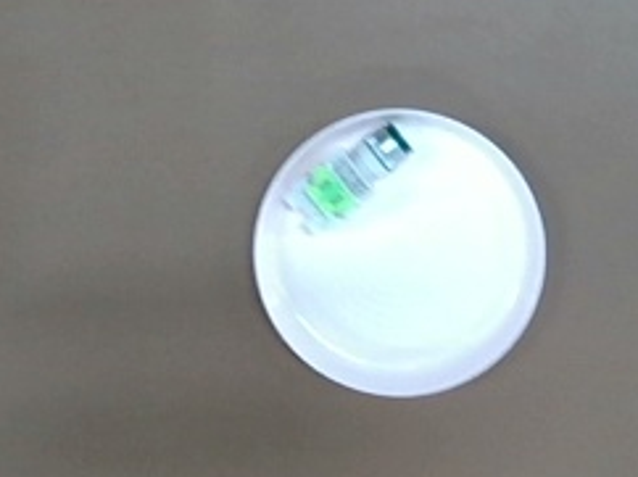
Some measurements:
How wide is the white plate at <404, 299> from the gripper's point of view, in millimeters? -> 186 mm.
